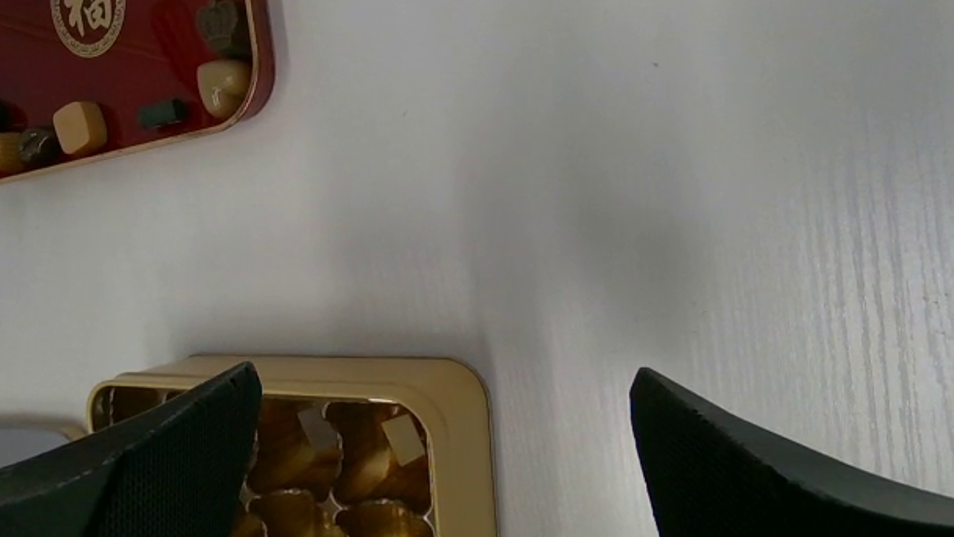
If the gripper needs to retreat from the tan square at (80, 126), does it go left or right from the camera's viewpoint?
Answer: right
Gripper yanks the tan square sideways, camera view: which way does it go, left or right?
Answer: right
